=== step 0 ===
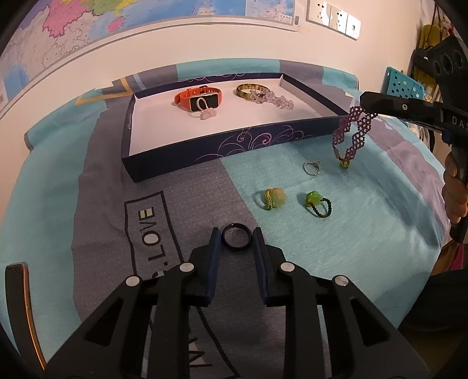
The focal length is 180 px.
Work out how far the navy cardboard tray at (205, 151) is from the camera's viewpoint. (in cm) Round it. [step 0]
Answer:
17
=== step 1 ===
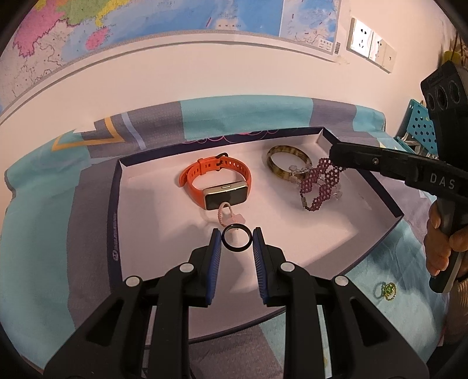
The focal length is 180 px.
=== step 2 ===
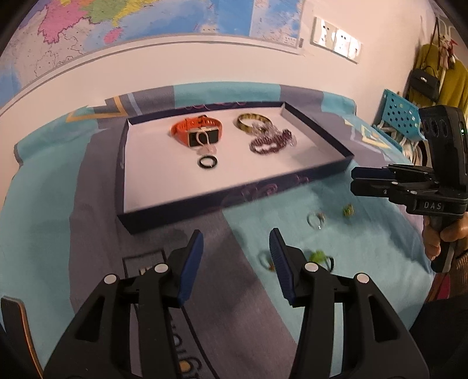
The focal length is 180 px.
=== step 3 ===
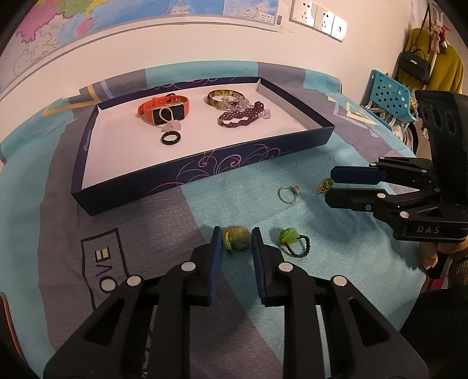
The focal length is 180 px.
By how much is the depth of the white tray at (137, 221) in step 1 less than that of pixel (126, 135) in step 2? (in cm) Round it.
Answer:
6
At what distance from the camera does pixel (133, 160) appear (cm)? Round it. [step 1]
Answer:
18
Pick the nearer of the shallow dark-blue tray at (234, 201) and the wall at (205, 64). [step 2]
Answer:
shallow dark-blue tray
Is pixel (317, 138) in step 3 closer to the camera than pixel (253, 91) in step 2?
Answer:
Yes.
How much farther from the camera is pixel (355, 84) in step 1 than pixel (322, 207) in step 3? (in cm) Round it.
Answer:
16
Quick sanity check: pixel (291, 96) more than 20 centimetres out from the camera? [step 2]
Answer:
Yes.
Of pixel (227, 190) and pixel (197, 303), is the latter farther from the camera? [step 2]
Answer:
No.
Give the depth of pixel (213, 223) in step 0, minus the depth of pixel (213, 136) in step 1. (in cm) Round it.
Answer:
-15
